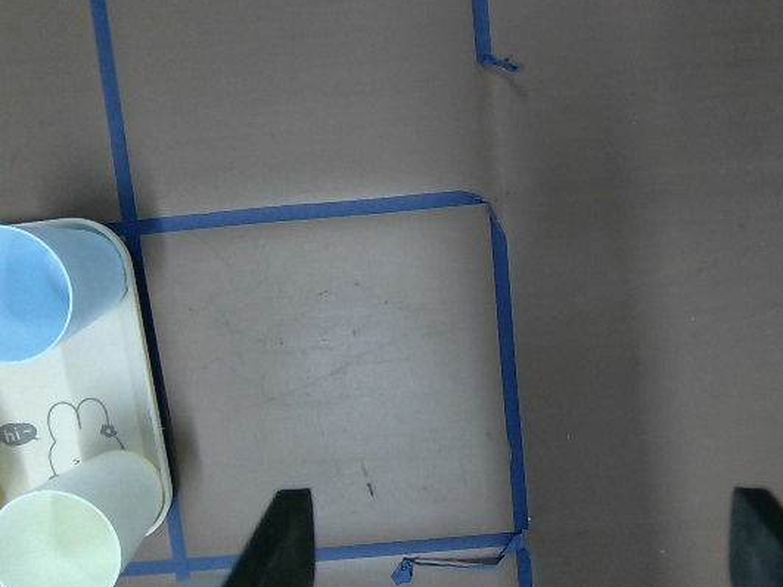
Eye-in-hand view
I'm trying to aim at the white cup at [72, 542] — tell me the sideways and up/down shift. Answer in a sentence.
Aligning the claw with the white cup at [72, 542] in the tool frame takes 11.0 inches to the left and 6.3 inches down.
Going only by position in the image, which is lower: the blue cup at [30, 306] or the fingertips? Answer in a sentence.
The fingertips are lower in the image.
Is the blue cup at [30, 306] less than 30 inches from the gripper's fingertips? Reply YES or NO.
YES
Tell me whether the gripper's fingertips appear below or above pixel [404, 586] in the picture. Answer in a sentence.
In the picture, the gripper's fingertips are above pixel [404, 586].
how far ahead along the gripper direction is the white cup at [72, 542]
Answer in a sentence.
The along-axis distance from the fingertips to the white cup at [72, 542] works out to 10.5 inches.
